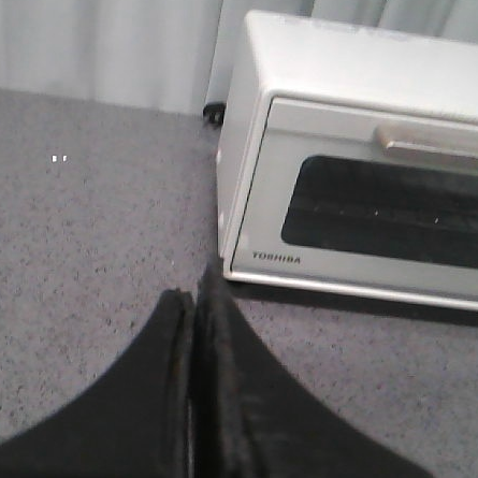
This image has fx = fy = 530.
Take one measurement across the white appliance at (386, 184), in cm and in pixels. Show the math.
Physical span ≈ 24.4 cm
Edges: (372, 297), (405, 35)
Span in the image = sqrt((405 - 372)^2 + (297 - 35)^2) = 264 px
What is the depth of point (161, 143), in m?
0.691
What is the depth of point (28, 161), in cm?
60.3
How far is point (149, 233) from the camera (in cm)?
52.5
